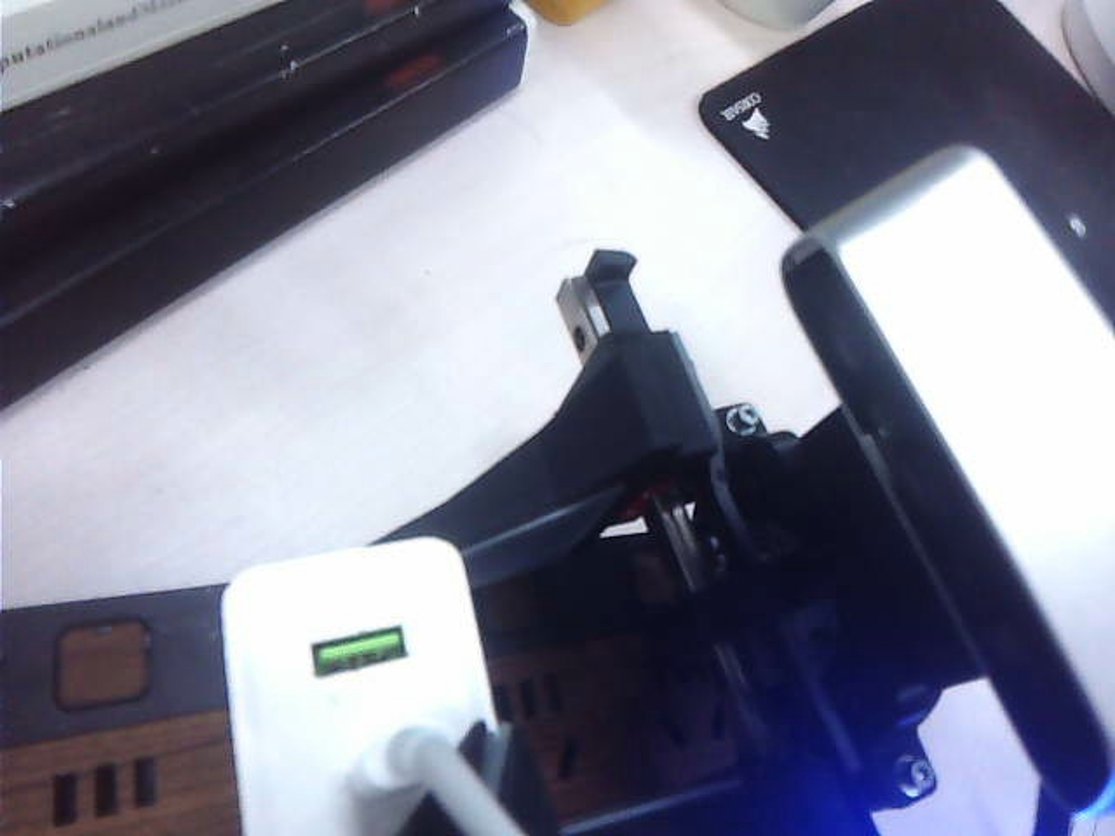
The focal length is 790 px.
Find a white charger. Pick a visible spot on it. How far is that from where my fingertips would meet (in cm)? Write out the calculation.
Where the fingertips would meet: pixel (495, 737), depth ~ 9.5 cm
White charger: pixel (354, 657), depth ~ 10.6 cm
Ahead = object depth - fingertip depth = 10.6 - 9.5 = 1.1 cm
Right of the fingertips ~ -2.0 cm
Down from the fingertips ~ -0.6 cm
Total distance = sqrt(ahead**2 + right**2 + down**2) = sqrt(1.1**2 + (-2.0)**2 + (-0.6)**2) = 2.4 cm
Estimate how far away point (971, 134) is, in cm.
42.7
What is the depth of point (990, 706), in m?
0.280
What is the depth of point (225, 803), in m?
0.153
